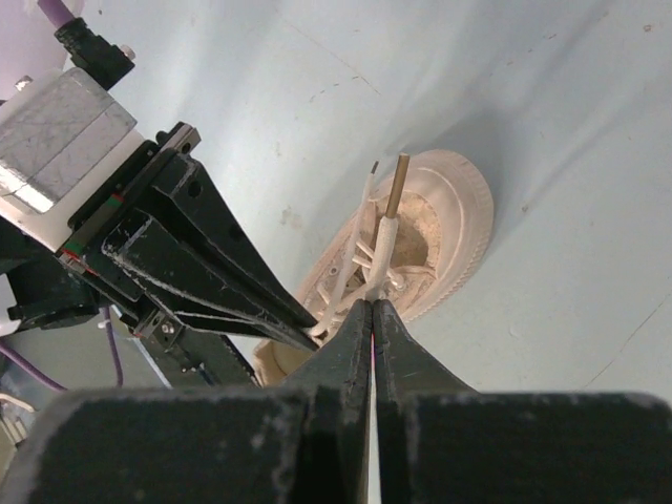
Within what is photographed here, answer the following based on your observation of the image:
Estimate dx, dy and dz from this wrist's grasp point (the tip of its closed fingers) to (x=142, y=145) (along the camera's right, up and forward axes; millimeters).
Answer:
(-93, 63, 48)

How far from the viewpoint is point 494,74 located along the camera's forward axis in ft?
1.058

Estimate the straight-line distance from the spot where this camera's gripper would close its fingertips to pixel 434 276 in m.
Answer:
0.184

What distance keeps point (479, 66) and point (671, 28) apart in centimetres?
12.1

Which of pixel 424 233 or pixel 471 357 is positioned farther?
pixel 471 357

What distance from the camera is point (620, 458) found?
1.16 inches

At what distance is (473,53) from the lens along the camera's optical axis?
32.9 cm

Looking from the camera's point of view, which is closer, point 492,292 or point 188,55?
point 492,292

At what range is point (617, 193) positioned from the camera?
0.950ft

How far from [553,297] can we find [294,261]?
240 millimetres

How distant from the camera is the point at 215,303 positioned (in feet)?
0.728

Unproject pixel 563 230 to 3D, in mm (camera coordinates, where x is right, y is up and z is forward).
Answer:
(164, 16, 312)

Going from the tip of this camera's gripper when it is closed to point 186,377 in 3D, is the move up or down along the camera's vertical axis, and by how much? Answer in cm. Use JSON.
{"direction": "down", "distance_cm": 13.3}

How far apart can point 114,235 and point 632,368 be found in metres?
0.329

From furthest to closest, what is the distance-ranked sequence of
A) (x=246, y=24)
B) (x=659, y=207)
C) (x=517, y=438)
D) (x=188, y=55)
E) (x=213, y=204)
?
(x=188, y=55)
(x=246, y=24)
(x=659, y=207)
(x=213, y=204)
(x=517, y=438)

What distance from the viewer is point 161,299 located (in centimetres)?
22.9

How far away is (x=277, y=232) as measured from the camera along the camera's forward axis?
45.7 centimetres

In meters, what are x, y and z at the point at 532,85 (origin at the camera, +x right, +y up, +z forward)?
(0.140, 0.118, 0.309)

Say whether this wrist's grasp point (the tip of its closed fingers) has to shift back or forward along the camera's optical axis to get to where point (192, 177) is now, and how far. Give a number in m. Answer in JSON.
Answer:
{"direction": "forward", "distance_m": 0.052}

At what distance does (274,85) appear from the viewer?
1.418ft

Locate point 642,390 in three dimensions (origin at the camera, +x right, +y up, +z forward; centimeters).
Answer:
(21.5, -9.7, 29.8)

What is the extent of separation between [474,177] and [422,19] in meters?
0.136

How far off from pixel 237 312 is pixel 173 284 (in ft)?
0.117

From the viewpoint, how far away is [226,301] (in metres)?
0.224

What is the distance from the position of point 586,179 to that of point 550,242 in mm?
50

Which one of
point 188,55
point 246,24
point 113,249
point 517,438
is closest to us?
point 517,438

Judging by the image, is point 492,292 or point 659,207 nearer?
point 659,207
